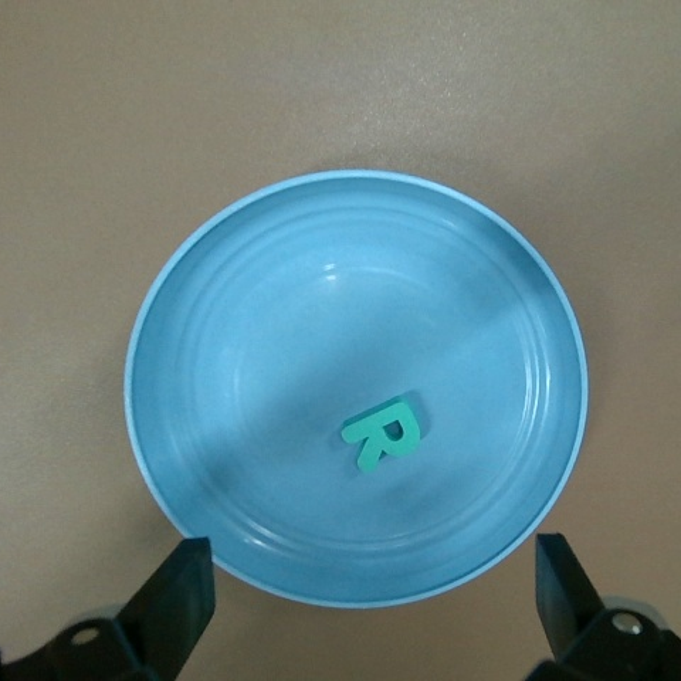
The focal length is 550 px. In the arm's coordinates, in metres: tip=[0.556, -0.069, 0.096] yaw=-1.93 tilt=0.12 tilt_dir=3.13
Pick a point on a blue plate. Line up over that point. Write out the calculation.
Blue plate: pixel (356, 386)
Spot straight below the gripper: (377, 429)
Offset right in the image ≈ -0.009 m
Offset up in the image ≈ 0.018 m
Image right, in the arm's axes = (cos(yaw), sin(yaw)) = (cos(-1.93), sin(-1.93)) = (-0.352, -0.936)
Image up, in the arm's axes = (-sin(yaw), cos(yaw)) = (0.936, -0.352)
Move = offset right × image right + offset up × image up = -0.009 × (-0.352, -0.936) + 0.018 × (0.936, -0.352) = (0.020, 0.002) m
Target = tip + move = (0.556, -0.069) + (0.020, 0.002) = (0.576, -0.067) m
Distance to move = √(0.020² + 0.002²) = 0.02010 m
Lined up to begin with (within 0.02 m)? 0.02010 ≥ 0.02, so no
